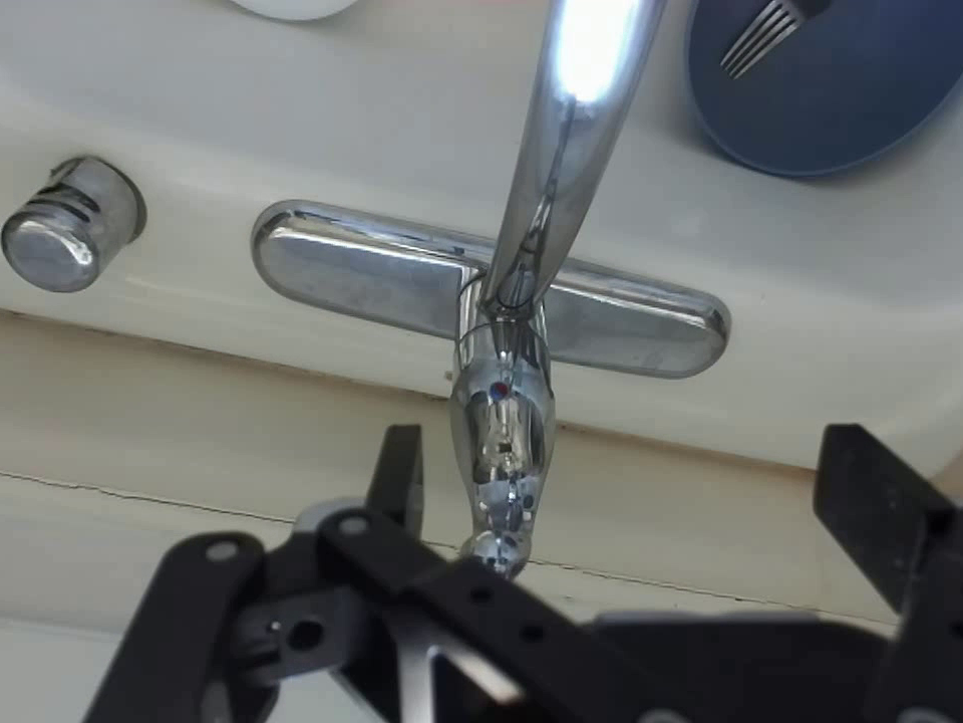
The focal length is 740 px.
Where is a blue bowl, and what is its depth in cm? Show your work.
Location: (850, 99)
Opposite edges: (689, 89), (952, 89)
Apparent size = 952 − 689 = 263 px
Real size ≈ 17.0 cm
Distance = focal length × real size ÷ apparent size = 740 × 17.0 ÷ 263 = 47.8 cm
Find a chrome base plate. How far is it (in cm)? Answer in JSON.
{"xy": [372, 273], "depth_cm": 37.9}
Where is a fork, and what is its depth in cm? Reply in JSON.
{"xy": [760, 40], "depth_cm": 48.1}
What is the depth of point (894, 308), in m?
0.39
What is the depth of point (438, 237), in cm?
37.0
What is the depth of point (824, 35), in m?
0.48
